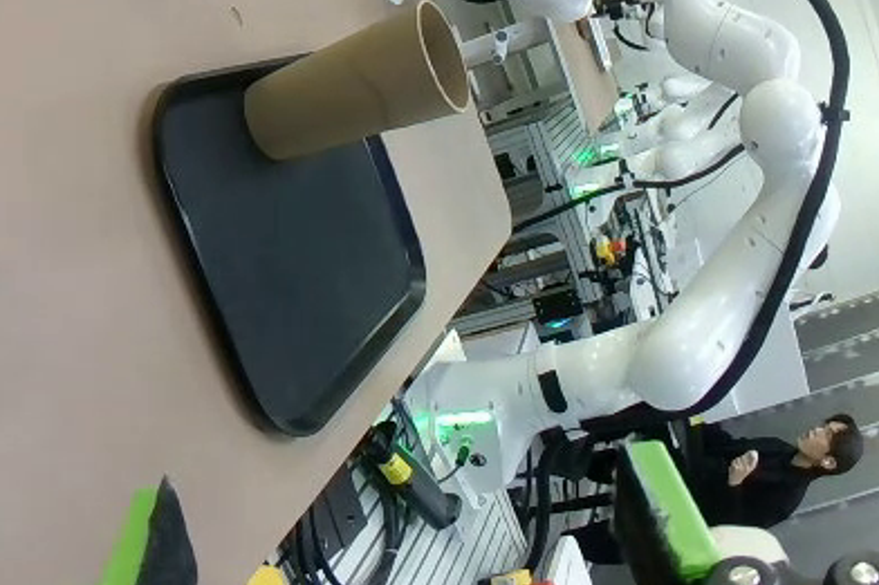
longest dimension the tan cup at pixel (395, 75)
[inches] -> About 7 inches
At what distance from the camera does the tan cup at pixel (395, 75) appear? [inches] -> About 22 inches
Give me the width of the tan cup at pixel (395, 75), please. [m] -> About 0.07 meters
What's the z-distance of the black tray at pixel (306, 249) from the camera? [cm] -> About 64 centimeters
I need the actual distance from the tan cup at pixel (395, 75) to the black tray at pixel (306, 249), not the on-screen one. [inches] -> About 7 inches
